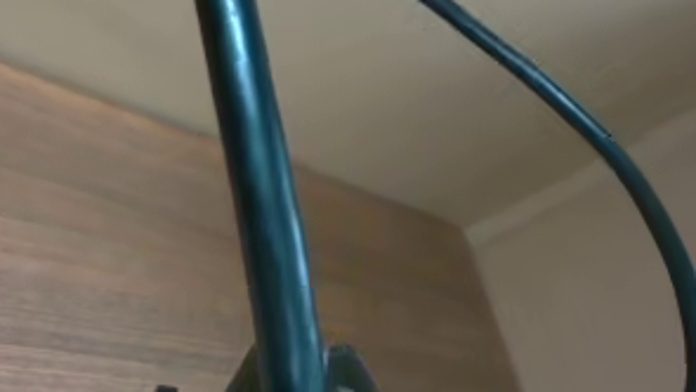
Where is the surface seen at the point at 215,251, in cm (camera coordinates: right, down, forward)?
(-11.8, 4.8, 68.3)

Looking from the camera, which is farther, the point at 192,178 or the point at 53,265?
the point at 192,178

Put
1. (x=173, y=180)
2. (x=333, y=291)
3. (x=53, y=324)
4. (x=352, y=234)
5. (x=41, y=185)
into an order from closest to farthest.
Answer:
(x=53, y=324), (x=41, y=185), (x=173, y=180), (x=333, y=291), (x=352, y=234)

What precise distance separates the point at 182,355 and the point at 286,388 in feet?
1.81

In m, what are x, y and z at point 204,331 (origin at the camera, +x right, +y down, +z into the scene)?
(-0.117, 0.108, 0.627)

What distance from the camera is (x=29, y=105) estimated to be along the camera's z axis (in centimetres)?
59.2

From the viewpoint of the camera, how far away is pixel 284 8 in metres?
0.63

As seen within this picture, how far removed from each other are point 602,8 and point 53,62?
510 mm

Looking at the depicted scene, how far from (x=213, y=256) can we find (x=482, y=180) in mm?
426

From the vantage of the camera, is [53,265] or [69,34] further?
[69,34]

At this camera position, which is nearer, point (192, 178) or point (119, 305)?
point (119, 305)

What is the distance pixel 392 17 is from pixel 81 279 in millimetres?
341

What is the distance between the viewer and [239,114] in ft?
0.24

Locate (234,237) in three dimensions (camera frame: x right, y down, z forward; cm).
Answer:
(-10.5, 3.7, 71.1)

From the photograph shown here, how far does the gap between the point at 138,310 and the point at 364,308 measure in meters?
0.29

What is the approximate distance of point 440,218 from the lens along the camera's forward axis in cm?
105.5

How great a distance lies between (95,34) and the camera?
0.60m

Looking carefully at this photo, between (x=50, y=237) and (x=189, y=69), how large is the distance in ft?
0.65

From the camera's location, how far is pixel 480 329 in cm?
99.5

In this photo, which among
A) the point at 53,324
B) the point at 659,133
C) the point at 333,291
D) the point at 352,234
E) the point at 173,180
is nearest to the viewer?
the point at 53,324

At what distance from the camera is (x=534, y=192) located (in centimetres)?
104.2

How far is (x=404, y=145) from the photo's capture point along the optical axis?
86.5cm

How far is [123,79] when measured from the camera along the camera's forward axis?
65.3 cm
